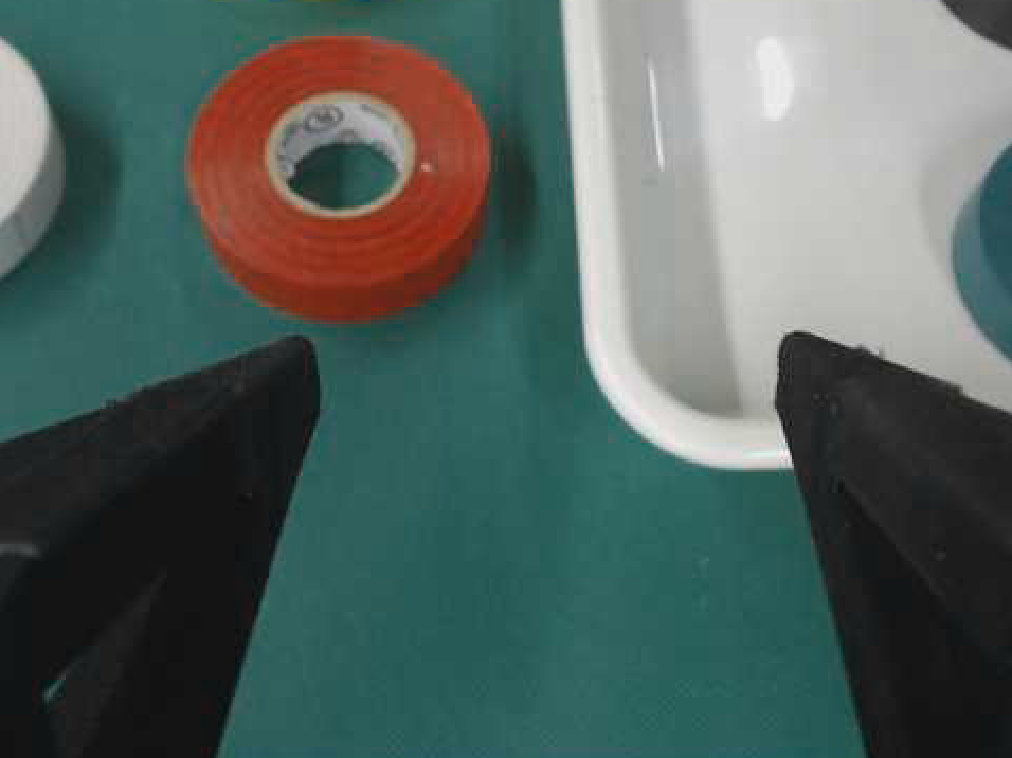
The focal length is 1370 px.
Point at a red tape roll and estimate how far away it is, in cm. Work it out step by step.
Position in the image: (316, 263)
Endpoints: (189, 178), (488, 178)
Span in the image = 488 - 189 = 299 px
True span ≈ 7.0 cm
Distance from the camera = focal length · true span / span in the image = 1370 · 7.0 / 299 = 32.1 cm
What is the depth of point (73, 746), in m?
0.116
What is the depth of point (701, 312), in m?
0.342
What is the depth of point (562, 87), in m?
0.369
